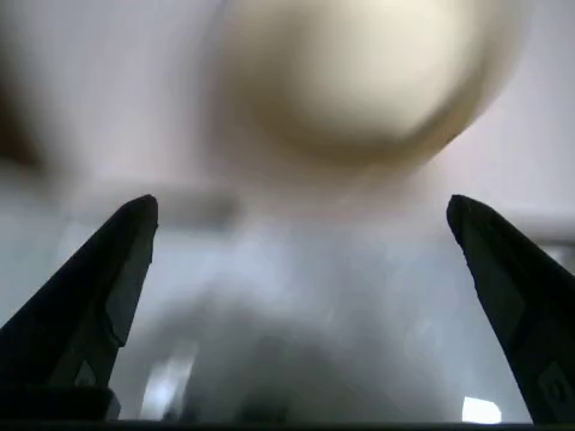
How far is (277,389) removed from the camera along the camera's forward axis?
648mm

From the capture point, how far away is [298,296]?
65.0 centimetres

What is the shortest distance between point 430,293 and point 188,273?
0.41 m

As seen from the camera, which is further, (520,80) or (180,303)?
(180,303)

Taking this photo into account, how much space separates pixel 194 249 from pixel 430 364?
1.426 feet

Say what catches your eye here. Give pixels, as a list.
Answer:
- small cream bowl [374, 72]

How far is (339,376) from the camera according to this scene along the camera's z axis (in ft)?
2.04

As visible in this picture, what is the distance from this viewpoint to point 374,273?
62.0 centimetres

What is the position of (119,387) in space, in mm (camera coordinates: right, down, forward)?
(-321, 327, 729)

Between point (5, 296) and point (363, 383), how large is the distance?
64.2cm

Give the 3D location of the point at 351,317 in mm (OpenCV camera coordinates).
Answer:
(101, 163, 624)

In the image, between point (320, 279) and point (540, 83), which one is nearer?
point (540, 83)

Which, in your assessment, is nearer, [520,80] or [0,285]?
[520,80]

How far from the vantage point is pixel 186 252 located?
71.4 cm

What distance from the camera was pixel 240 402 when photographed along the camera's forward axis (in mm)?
664

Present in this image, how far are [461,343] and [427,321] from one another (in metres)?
0.06

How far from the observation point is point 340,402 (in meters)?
0.62

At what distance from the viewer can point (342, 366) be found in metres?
0.62
